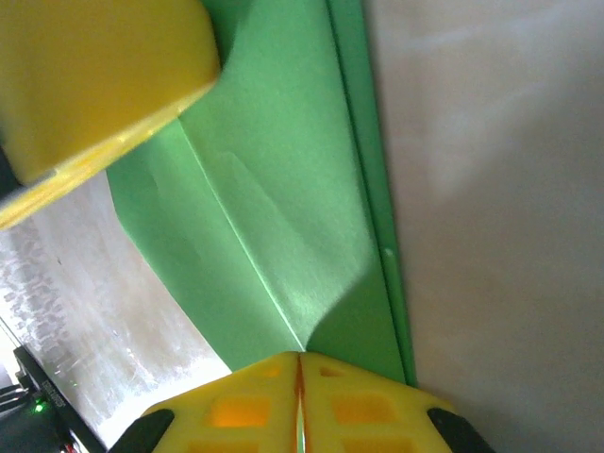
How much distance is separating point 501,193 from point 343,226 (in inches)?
1.10

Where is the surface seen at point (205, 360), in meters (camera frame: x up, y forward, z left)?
(-0.046, 0.130, 0.034)

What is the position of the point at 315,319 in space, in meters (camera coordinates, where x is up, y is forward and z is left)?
(-0.020, 0.084, -0.003)

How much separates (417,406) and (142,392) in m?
0.17

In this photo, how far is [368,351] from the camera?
0.08 metres

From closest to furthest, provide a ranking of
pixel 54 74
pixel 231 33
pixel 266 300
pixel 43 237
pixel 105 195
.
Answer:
pixel 54 74, pixel 231 33, pixel 266 300, pixel 105 195, pixel 43 237

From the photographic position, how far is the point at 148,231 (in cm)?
12.2

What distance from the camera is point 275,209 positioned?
81mm

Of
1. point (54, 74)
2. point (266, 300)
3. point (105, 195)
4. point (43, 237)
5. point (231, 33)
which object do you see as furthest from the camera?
point (43, 237)

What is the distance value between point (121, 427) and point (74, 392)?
9.6cm

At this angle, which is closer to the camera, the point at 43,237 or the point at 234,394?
the point at 234,394

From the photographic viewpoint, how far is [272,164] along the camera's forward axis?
0.08m

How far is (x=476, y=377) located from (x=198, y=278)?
0.258 feet

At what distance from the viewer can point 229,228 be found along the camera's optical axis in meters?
0.09

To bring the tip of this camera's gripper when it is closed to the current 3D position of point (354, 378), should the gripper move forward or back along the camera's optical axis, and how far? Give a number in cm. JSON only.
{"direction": "back", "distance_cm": 1.8}

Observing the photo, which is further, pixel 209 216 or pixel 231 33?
pixel 209 216

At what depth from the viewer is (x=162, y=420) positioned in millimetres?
61

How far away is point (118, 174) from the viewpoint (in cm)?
12.1

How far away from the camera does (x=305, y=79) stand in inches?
2.55

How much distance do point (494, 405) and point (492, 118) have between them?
0.05 metres

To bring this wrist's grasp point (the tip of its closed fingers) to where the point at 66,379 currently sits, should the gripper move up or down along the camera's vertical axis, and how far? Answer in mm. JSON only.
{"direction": "down", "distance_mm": 93}

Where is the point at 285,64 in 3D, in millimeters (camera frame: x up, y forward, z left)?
(30, 66, 3)

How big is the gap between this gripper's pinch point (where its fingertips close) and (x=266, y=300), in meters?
0.02

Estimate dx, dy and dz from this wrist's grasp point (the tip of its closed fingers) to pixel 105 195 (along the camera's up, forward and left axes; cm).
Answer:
(4.8, 4.0, 7.2)

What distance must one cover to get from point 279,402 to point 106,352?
0.18 m

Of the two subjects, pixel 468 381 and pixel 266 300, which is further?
pixel 266 300

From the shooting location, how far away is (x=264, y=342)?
0.330 ft
